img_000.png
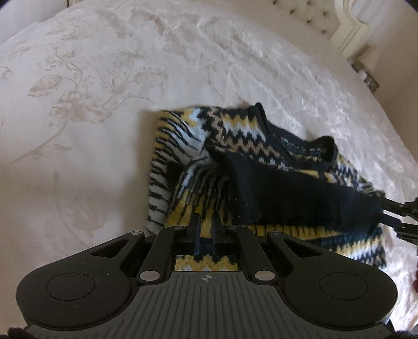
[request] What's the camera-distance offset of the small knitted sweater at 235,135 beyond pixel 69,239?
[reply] 0.119 meters
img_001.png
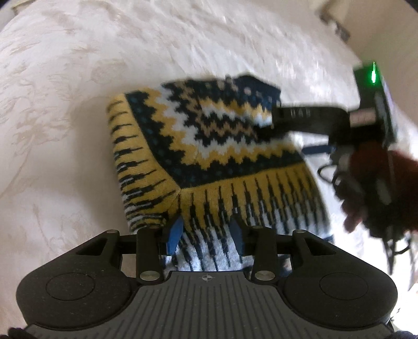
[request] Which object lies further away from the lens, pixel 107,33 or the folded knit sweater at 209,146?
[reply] pixel 107,33
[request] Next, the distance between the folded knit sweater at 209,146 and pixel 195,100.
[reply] 0.056 meters
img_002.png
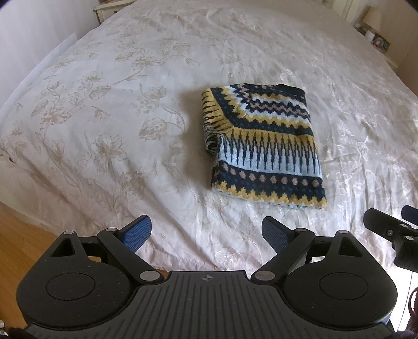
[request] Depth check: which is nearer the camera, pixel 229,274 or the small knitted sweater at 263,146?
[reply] pixel 229,274
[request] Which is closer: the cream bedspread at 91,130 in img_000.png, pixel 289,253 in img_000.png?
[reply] pixel 289,253 in img_000.png
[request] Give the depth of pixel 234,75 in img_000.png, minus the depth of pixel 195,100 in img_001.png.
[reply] 0.142 meters
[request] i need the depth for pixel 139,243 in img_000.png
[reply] 0.084 meters
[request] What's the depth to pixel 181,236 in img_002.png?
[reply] 0.264 meters
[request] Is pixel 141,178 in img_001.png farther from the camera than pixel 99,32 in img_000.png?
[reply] nope
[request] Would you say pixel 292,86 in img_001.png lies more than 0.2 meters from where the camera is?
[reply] yep
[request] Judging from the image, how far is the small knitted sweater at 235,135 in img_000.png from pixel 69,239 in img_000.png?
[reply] 0.232 meters
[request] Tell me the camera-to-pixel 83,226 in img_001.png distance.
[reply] 0.143 meters
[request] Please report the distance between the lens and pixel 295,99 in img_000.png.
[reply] 0.374 meters
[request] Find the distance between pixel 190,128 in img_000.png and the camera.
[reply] 0.233 meters
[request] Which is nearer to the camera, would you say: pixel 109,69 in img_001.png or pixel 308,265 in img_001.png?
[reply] pixel 308,265 in img_001.png
